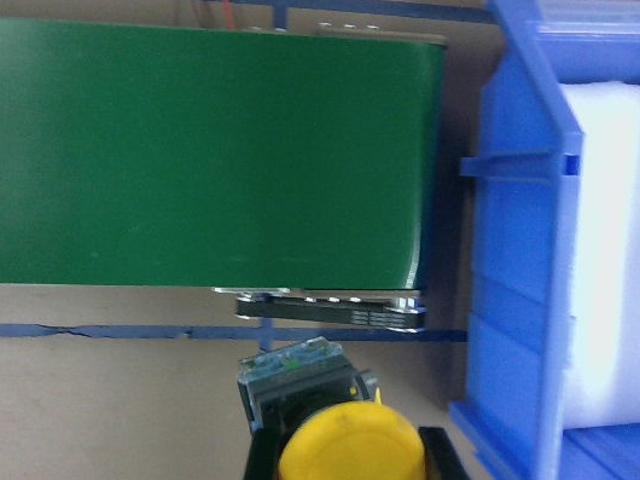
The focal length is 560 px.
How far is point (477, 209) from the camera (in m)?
0.396
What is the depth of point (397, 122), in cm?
33.4
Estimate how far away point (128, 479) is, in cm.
43.8
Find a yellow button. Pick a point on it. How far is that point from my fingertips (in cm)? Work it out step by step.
Where the fingertips would meet: pixel (347, 461), depth ≈ 16.0 cm
Yellow button: pixel (354, 461), depth ≈ 12.9 cm
Ahead = object depth - fingertip depth = 12.9 - 16.0 = -3.1 cm
Right of the fingertips ≈ -0.1 cm
Down from the fingertips ≈ -1.1 cm
Total distance = √(ahead² + right² + down²) = √((-3.1)² + (-0.1)² + (-1.1)²) = 3.3 cm
